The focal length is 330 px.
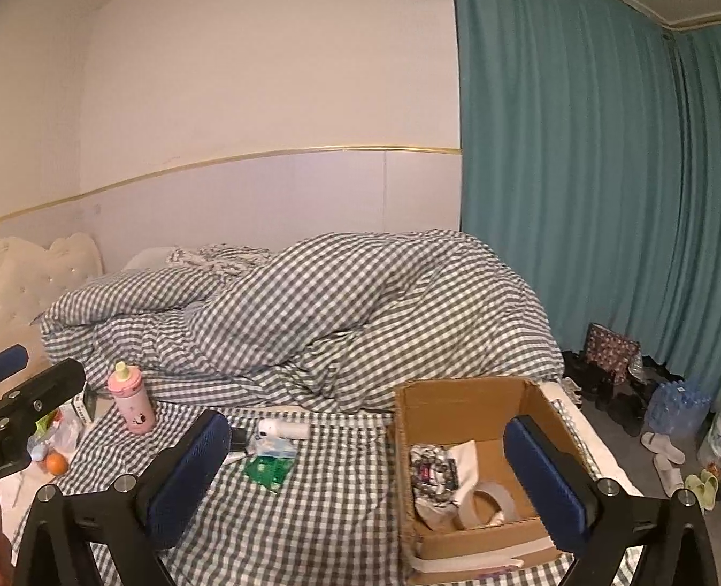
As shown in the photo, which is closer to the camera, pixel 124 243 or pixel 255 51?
pixel 255 51

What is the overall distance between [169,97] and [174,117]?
0.125m

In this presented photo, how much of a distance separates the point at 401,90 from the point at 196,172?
100.0 cm

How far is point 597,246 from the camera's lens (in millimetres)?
1468

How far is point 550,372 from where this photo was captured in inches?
23.72

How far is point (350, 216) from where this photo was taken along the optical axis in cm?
141.6

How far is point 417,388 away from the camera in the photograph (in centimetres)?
49.5

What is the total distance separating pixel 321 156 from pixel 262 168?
0.886 ft

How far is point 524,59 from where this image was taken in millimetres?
1151

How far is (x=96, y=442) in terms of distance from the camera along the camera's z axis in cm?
50.1

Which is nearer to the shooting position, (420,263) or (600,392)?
(420,263)

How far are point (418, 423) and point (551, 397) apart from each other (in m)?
0.336

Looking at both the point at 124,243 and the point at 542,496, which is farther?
the point at 124,243

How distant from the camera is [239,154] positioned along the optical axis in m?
1.336

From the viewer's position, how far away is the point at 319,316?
24.57 inches

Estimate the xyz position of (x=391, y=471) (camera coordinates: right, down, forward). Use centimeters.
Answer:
(5.2, 30.0, 49.8)

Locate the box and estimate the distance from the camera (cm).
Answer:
(476,473), 39.6 cm

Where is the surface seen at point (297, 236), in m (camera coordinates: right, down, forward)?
(-0.283, -0.255, 1.449)
